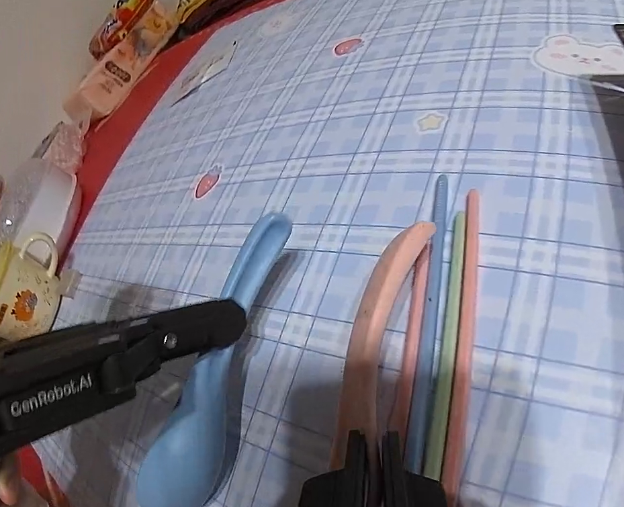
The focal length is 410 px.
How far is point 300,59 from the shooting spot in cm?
35.2

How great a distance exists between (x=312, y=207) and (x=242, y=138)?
12.6cm

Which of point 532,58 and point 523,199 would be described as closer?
point 523,199

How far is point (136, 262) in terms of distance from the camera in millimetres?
322

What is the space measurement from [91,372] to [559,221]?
18.0 centimetres

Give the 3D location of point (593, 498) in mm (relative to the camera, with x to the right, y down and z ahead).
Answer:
(92, 77, 94)

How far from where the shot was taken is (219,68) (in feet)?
1.480

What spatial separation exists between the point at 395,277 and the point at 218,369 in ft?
0.271

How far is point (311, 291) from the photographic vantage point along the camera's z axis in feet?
0.667

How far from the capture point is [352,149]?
0.244 m

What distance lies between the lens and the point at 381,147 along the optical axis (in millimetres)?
231

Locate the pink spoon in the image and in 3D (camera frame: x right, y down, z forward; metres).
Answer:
(373, 306), at (0.021, 0.018, 0.141)

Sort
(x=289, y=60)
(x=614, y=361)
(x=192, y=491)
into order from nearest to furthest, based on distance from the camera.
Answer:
(x=614, y=361), (x=192, y=491), (x=289, y=60)

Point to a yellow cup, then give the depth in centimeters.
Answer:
(21, 293), 34.2 centimeters

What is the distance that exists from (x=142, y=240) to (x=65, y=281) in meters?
0.129

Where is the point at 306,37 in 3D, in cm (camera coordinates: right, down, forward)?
(-1.2, -21.8, 37.6)

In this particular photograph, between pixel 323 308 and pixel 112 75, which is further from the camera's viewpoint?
pixel 112 75

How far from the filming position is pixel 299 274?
0.213 metres

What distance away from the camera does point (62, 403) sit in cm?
9.3
